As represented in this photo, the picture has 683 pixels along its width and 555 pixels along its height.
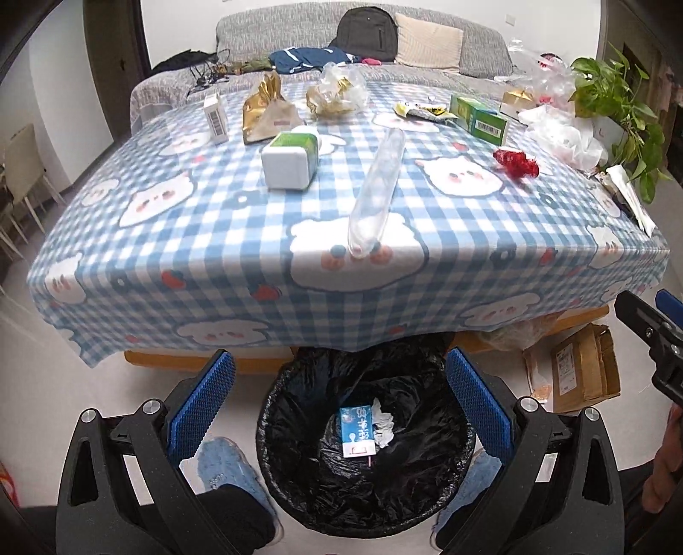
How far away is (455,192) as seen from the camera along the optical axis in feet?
0.745

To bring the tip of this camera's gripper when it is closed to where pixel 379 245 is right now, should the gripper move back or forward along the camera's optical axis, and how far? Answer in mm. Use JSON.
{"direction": "forward", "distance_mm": 55}

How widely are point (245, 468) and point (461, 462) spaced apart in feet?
1.414

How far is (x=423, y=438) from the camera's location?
0.369 metres

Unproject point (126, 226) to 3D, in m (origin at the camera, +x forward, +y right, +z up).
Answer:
(0.209, -0.229, 0.058)

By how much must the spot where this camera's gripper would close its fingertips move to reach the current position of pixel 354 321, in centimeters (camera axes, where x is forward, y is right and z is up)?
(12.6, 1.5, -0.5)

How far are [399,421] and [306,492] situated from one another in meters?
0.277

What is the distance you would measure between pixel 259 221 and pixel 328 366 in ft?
0.837

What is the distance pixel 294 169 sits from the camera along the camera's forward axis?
20.3 cm

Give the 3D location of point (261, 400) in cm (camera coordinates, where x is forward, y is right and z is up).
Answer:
(54.4, -17.8, -27.7)

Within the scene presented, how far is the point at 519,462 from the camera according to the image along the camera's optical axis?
0.042 meters

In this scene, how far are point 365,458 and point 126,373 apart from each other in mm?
694

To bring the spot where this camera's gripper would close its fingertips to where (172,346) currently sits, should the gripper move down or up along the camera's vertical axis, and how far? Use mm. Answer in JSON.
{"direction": "down", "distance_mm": 57}

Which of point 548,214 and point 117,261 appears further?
point 548,214

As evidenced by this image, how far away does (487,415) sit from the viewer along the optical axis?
0.070 metres

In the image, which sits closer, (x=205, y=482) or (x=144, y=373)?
(x=205, y=482)

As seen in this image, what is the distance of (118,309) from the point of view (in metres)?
0.216

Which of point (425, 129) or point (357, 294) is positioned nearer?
point (357, 294)

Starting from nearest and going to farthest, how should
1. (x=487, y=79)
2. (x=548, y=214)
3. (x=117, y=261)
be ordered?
(x=117, y=261) → (x=548, y=214) → (x=487, y=79)

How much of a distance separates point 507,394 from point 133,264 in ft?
0.871

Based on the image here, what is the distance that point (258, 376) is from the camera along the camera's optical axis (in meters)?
0.576

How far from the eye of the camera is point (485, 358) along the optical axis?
58.3 cm

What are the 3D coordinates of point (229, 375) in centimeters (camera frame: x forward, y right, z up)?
(10.3, -4.8, -4.1)

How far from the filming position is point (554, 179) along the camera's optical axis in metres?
0.273

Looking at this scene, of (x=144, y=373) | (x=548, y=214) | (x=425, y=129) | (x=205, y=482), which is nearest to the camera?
(x=548, y=214)

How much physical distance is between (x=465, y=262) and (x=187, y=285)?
0.229 metres

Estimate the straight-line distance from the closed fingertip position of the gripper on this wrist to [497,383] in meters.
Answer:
0.078
